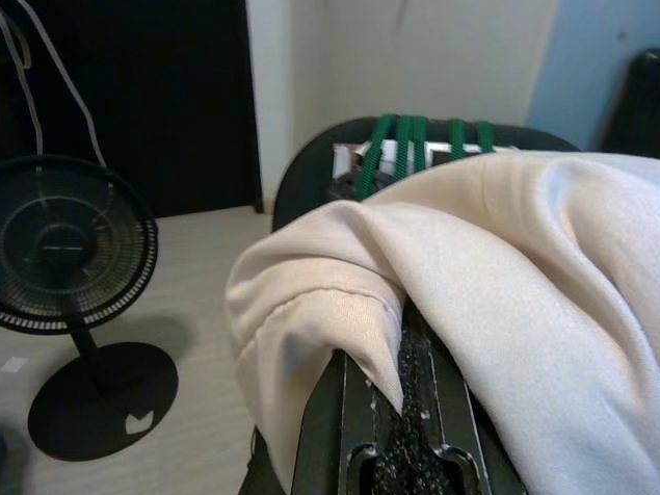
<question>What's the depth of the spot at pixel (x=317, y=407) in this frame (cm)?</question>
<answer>7.0</answer>
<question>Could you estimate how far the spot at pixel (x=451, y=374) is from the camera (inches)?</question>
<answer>2.8</answer>
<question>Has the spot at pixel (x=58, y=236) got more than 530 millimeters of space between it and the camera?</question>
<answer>Yes</answer>
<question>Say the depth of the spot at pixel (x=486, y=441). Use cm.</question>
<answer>6.4</answer>
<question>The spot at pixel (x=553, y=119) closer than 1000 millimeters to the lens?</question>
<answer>Yes</answer>
